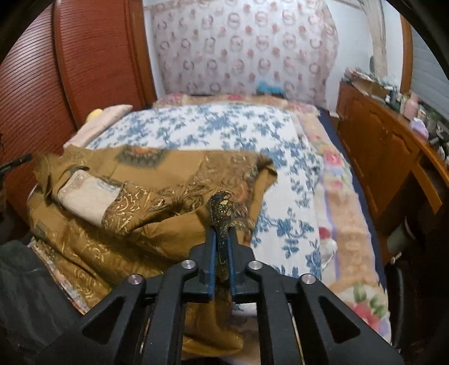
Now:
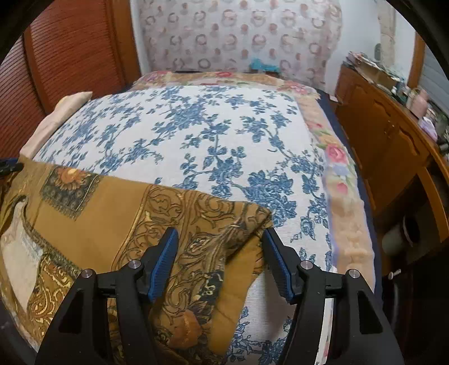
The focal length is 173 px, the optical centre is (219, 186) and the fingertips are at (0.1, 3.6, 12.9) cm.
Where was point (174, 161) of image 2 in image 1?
[216, 144]
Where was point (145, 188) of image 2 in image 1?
[205, 152]
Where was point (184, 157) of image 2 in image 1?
[222, 142]
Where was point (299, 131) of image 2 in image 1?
[289, 129]
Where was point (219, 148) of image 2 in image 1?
[242, 138]
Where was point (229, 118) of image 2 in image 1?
[245, 124]
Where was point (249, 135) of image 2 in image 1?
[259, 132]
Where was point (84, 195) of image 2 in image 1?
[160, 158]
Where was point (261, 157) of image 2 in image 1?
[266, 142]
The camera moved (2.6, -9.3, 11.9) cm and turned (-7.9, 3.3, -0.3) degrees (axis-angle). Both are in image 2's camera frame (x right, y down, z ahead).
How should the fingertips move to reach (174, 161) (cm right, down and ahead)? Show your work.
Same point in image 1: (216, 144)
Lens distortion: small
Corrected for the turn = (216, 144) rotated by (7.9, -3.3, 0.3) degrees = (206, 117)
Disparity in y = 117 - 161 = -44 px
Pixels from centre = 117 - 186 = -69 px
Depth = (focal length × move down - pixels from centre × move ahead) / disparity = (173 × (-9.3) - (-69) × 11.9) / (-44) = (-1608.9 - (-821.1)) / (-44) = -787.8 / (-44) = 17.9 cm
Right of the camera ≈ -4.9 cm
Down from the camera ≈ -2.6 cm
From the fingertips = (right, down, depth) - fingertips = (-4.9, -2.6, 17.9) - (0.1, 3.6, 12.9) = (-5.0, -6.2, 5.0) cm
Would the fingertips close on that exact spot? no
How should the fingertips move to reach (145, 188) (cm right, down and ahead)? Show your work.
Same point in image 1: (205, 152)
Lens distortion: small
Corrected for the turn = (205, 152) rotated by (7.9, -3.3, 0.3) degrees = (194, 126)
Disparity in y = 126 - 188 = -62 px
Pixels from centre = 126 - 186 = -60 px
Depth = (focal length × move down - pixels from centre × move ahead) / disparity = (173 × (-9.3) - (-60) × 11.9) / (-62) = (-1608.9 - (-714)) / (-62) = -894.9 / (-62) = 14.4 cm
Right of the camera ≈ -6.7 cm
Down from the camera ≈ 0.2 cm
From the fingertips = (right, down, depth) - fingertips = (-6.7, 0.2, 14.4) - (0.1, 3.6, 12.9) = (-6.8, -3.4, 1.5) cm
Would the fingertips close on that exact spot? no
